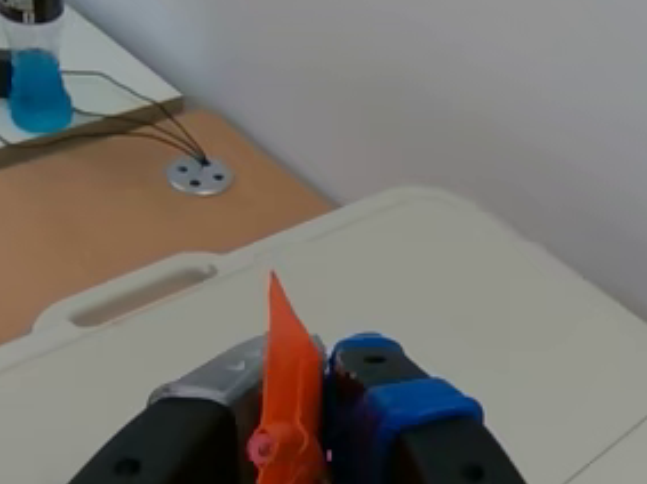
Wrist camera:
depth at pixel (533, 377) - 56 centimetres
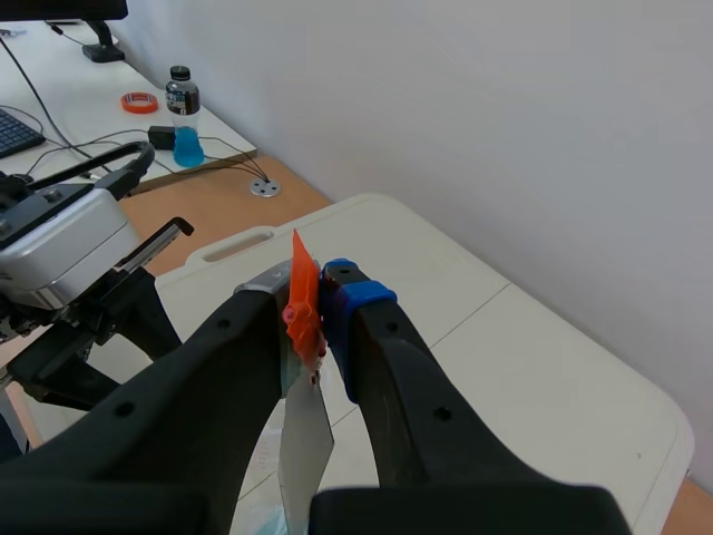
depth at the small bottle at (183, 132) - 99 centimetres
